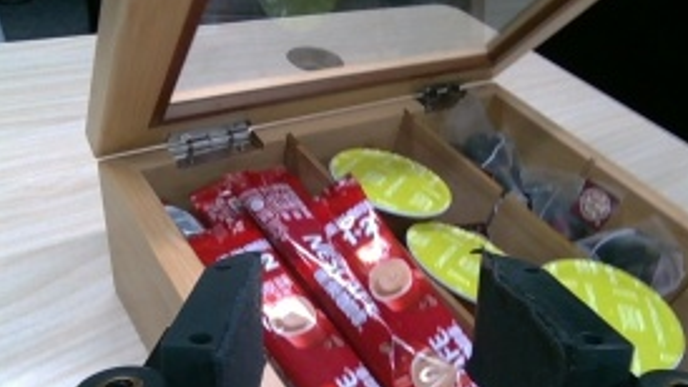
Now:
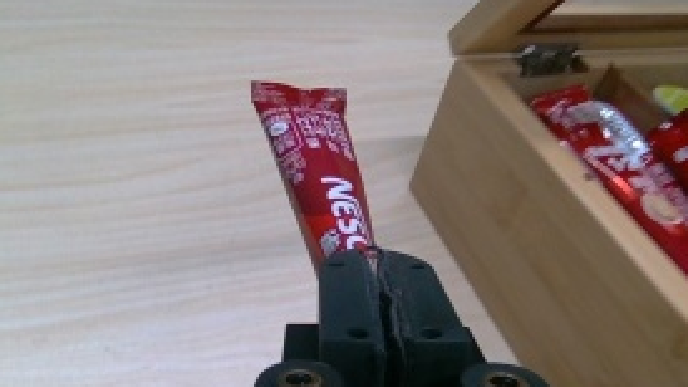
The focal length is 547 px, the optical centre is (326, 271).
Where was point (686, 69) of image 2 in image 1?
[380, 124]
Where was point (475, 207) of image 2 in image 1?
[151, 319]
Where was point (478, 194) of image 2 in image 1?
[149, 305]
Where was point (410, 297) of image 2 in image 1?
on the gripper
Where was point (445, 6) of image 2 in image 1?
hidden
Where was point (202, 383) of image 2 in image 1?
out of view
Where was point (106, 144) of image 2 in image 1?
out of view
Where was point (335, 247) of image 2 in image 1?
out of view
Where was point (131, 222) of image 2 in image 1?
out of view
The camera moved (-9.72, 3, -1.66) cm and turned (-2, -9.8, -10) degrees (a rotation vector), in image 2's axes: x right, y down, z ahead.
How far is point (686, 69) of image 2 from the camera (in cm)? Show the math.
Match in image 1: (380, 124)
Lens distortion: small
With the camera's turn undone = (380, 124) rotated by (2, 9.8, 10) degrees = (506, 118)
Shift in x = 506 - 686 = -180 px
Pixels from centre = 506 - 326 = 180 px
Depth = (focal length * move right - pixels from centre * move ahead) / shift = (547 * (-9.72) - 180 * (-1.66)) / (-180) = (-5316.84 - (-298.8)) / (-180) = -5018.04 / (-180) = 27.9 cm
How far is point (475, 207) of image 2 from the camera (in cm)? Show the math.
Match in image 1: (151, 319)
Lens distortion: small
With the camera's turn undone = (151, 319) rotated by (2, 9.8, 10) degrees = (246, 276)
Shift in x = 246 - 475 = -229 px
Pixels from centre = 246 - 326 = -80 px
Depth = (focal length * move right - pixels from centre * move ahead) / shift = (547 * (-9.72) - (-80) * (-1.66)) / (-229) = (-5316.84 - 132.8) / (-229) = -5449.64 / (-229) = 23.8 cm
